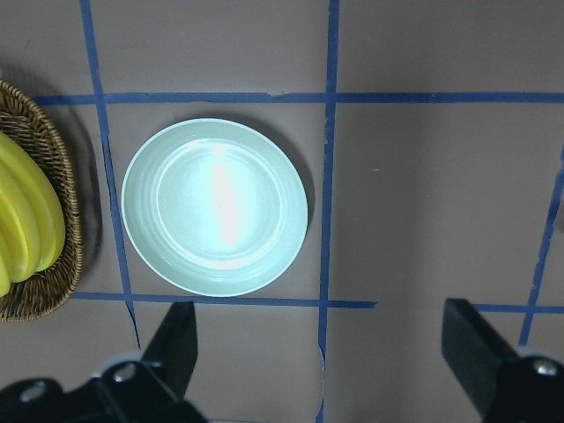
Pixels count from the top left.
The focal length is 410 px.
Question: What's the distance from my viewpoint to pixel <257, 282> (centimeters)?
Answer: around 45.7 centimeters

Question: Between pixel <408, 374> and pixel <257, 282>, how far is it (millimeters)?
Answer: around 230 millimeters

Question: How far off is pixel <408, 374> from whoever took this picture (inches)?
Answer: around 20.2 inches

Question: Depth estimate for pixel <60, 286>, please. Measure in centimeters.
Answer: around 47.0 centimeters

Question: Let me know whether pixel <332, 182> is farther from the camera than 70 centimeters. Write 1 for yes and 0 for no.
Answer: 0

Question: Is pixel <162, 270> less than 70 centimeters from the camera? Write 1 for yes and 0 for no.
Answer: 1

